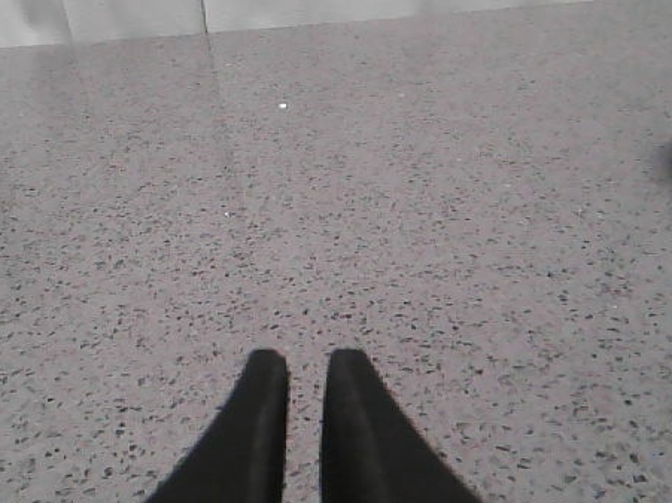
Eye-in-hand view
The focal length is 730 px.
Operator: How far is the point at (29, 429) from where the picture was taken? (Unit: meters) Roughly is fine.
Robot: I'd estimate 0.22 m.
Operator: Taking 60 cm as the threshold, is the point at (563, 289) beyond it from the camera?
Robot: No
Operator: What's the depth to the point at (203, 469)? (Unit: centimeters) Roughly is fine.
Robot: I'd estimate 8 cm.
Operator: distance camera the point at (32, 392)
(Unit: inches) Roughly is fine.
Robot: Around 9 in.
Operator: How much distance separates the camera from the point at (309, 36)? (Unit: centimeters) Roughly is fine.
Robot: 57 cm.
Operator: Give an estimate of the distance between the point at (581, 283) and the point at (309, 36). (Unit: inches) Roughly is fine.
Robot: Around 15 in, point to point.
